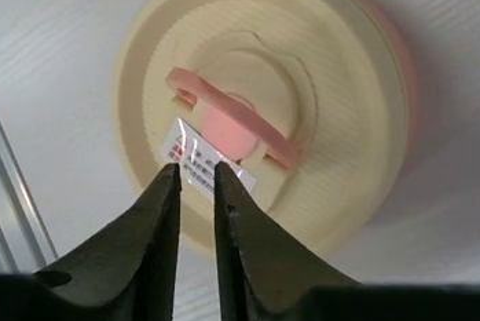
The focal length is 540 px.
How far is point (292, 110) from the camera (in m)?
0.19
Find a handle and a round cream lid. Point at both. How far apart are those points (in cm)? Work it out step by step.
Handle: at (187, 83), depth ≈ 19.4 cm
Round cream lid: at (267, 65), depth ≈ 19.2 cm
Offset in the image plane ≈ 2.9 cm
Depth offset = 19.4 − 19.2 = 0.2 cm
Distance = √(offset in the image plane² + depth offset²) = √(2.9² + 0.2²) = 2.9 cm
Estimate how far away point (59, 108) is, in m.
0.33
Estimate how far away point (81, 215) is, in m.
0.34
